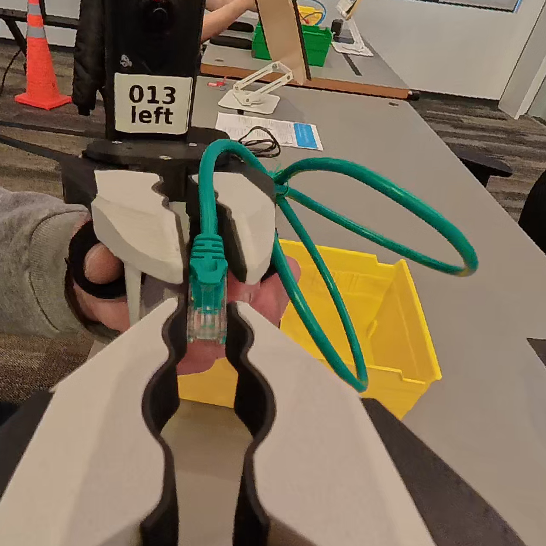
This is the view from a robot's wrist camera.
distance from camera to point (232, 68)? Answer in m. Number only. 1.80
Depth order question: does point (82, 52) come after point (536, 107) going away from the camera? No
Which object lies further away from the lens, point (517, 177) or point (117, 497)? point (517, 177)
distance from point (517, 177) to point (117, 497)? Answer in m. Number only. 4.00
